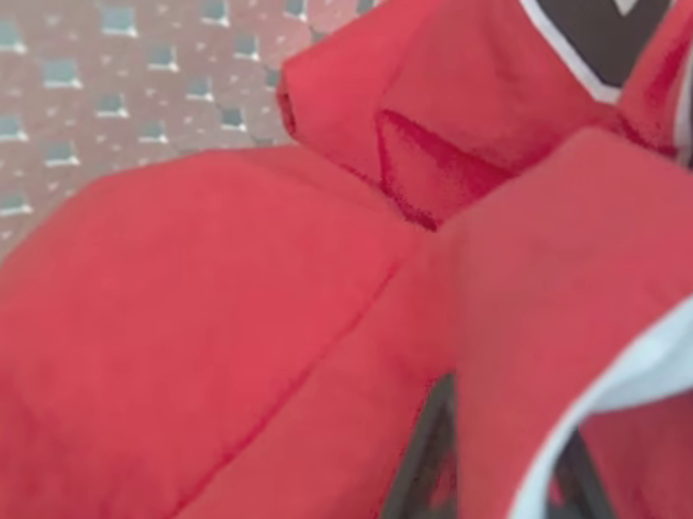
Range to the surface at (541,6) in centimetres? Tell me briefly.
Approximately 13.8 cm.

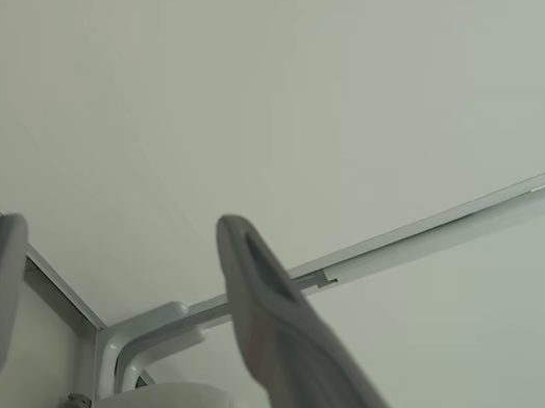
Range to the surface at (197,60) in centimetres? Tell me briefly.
Approximately 67.5 cm.

